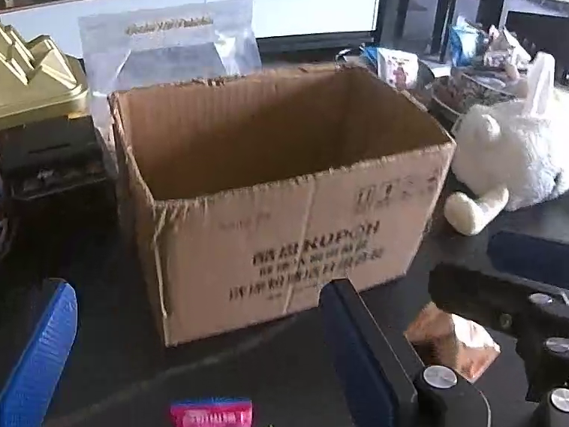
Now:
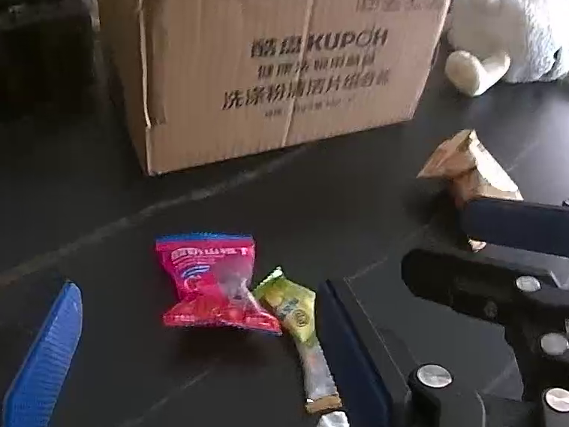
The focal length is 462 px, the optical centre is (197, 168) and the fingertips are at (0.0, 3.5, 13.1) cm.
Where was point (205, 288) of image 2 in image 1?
out of view
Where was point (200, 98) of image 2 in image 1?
[209, 296]
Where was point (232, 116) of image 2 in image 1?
[237, 304]
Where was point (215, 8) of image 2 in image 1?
[220, 237]
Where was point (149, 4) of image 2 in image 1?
[162, 239]
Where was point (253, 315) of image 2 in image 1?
out of view
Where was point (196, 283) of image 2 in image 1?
out of view
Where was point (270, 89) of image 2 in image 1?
[271, 281]
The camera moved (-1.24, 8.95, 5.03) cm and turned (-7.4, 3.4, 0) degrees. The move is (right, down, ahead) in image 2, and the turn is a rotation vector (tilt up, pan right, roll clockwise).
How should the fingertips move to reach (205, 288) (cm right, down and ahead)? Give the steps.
In image 1: out of view, so can't triangulate
Estimated depth ~ 22.1 cm
Right of the camera ~ 0.4 cm
Down from the camera ~ 5.9 cm
Offset = (right, down, depth) - fingertips = (0.4, 5.9, 22.1) - (0.0, 3.5, 13.1) = (0.4, 2.4, 9.0) cm
Between the fingers? no
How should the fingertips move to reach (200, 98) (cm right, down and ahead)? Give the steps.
In image 1: (209, 296)
Lens distortion: small
Without the rotation = (209, 296) rotated by (7.4, -3.4, 0) degrees = (182, 234)
Parallax in y = 234 - 98 = 136 px
Pixels from centre = 234 - 168 = 66 px
Depth = (focal length * move down - pixels from centre * move ahead) / parallax = (462 * 8.95 - 66 * 5.03) / 136 = (4134.9 - 331.98) / 136 = 3802.92 / 136 = 28.0 cm
Right of the camera = (x - centre x) * depth / focal length = (200 - 197) * 28.0 / 462 = 0.2 cm
Down from the camera = (y - centre y) * depth / focal length = (98 - 168) * 28.0 / 462 = -4.2 cm
Offset = (right, down, depth) - fingertips = (0.2, -4.2, 28.0) - (0.0, 3.5, 13.1) = (0.2, -7.7, 14.9) cm
Between the fingers? no
